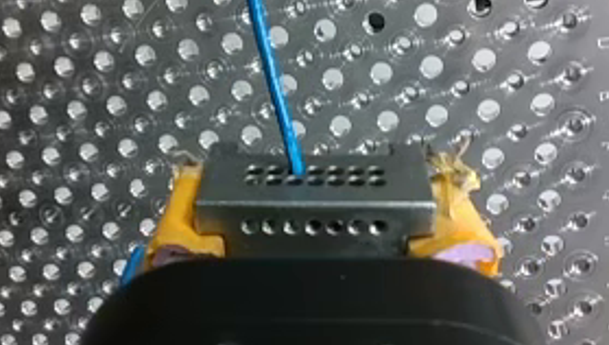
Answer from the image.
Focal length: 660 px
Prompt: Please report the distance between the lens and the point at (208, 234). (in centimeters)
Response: 12.4 centimeters.

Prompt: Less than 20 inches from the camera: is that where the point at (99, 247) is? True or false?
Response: True.

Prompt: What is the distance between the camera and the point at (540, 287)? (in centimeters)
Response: 29.7 centimeters.

